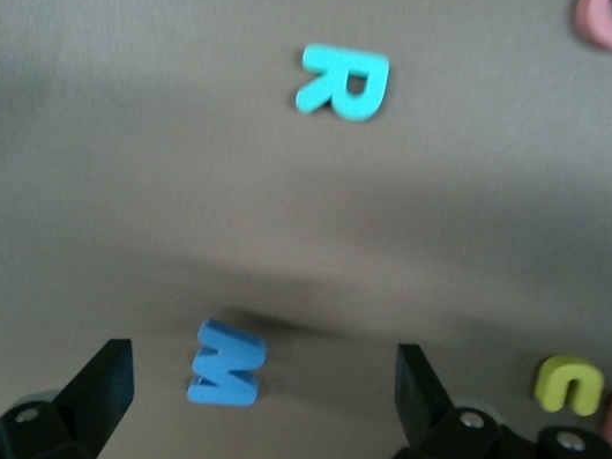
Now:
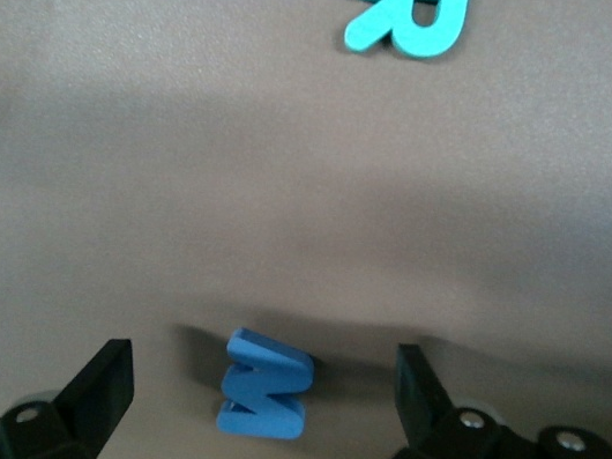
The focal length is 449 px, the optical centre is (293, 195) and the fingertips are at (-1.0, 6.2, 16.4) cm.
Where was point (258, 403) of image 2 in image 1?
[221, 378]
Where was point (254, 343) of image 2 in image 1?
[220, 332]
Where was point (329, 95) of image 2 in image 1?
[284, 141]
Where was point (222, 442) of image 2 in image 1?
[190, 409]
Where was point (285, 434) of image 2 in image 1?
[242, 402]
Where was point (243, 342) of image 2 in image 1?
[211, 331]
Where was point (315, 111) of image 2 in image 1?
[273, 153]
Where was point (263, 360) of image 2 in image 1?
[227, 344]
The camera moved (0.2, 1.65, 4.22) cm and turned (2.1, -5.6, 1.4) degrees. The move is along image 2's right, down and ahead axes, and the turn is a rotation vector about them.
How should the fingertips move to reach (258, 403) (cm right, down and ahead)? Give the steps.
In image 1: (221, 378)
Lens distortion: small, but the shift is too small to rely on once the turn is undone
Depth by eye ≈ 16.0 cm
Right of the camera = (x - centre x) × depth / focal length = (258 - 293) × 16.0 / 449 = -1.2 cm
Down from the camera = (y - centre y) × depth / focal length = (403 - 195) × 16.0 / 449 = 7.4 cm
From the fingertips = (right, down, depth) - fingertips = (-1.2, 7.4, 16.0) - (-1.0, 6.2, 16.4) = (-0.2, 1.2, -0.4) cm
Would the fingertips close on that exact spot? maybe
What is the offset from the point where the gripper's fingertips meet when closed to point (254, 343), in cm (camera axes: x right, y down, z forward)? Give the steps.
In image 1: (220, 332)
Lens distortion: small, but the shift is too small to rely on once the turn is undone
Depth by eye ≈ 15.6 cm
Right of the camera = (x - centre x) × depth / focal length = (254 - 293) × 15.6 / 449 = -1.4 cm
Down from the camera = (y - centre y) × depth / focal length = (343 - 195) × 15.6 / 449 = 5.1 cm
From the fingertips = (right, down, depth) - fingertips = (-1.4, 5.1, 15.6) - (-1.0, 6.2, 16.4) = (-0.4, -1.1, -0.8) cm
Would the fingertips close on that exact spot? maybe
